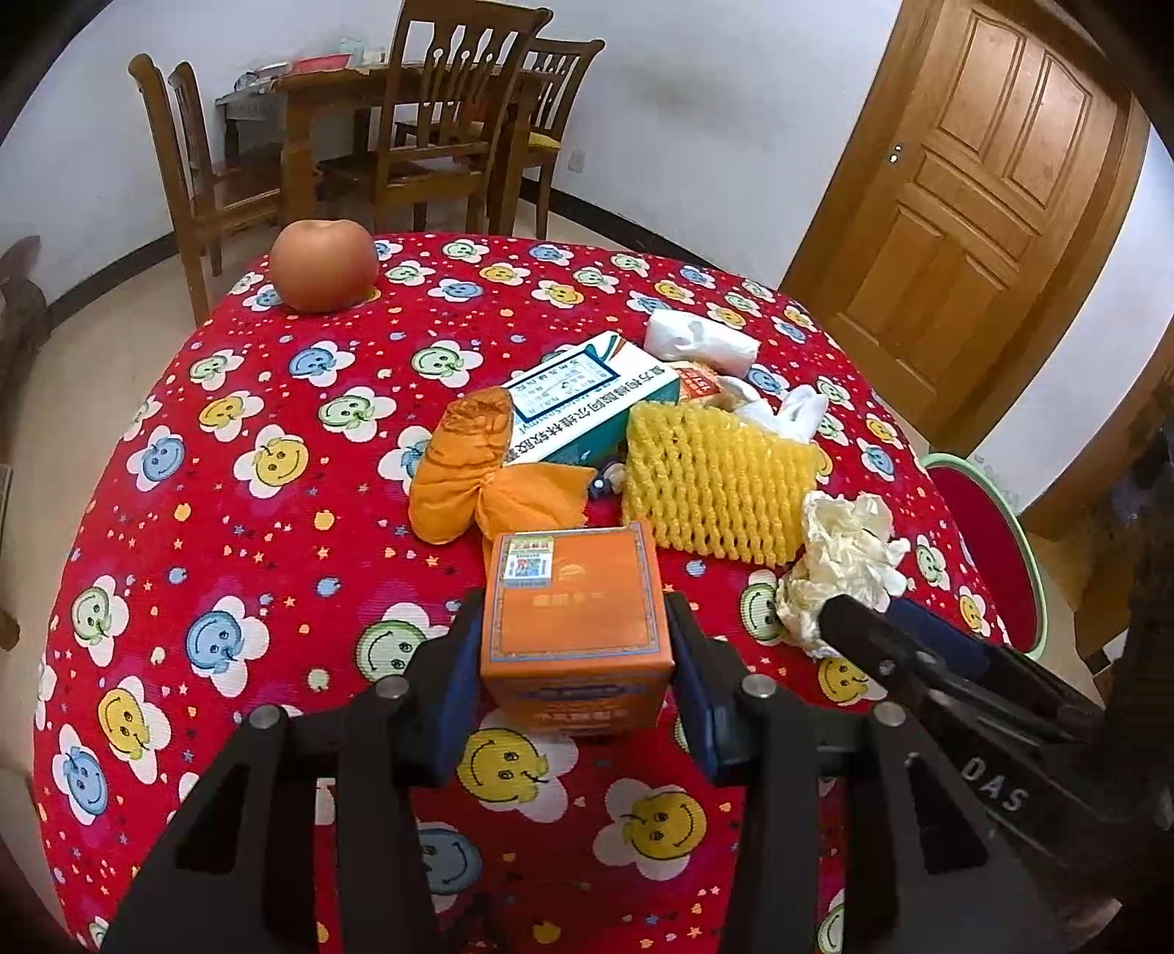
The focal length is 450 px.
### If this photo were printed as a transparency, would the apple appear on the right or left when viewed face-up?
Left.

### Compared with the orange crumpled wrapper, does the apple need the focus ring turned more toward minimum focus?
No.

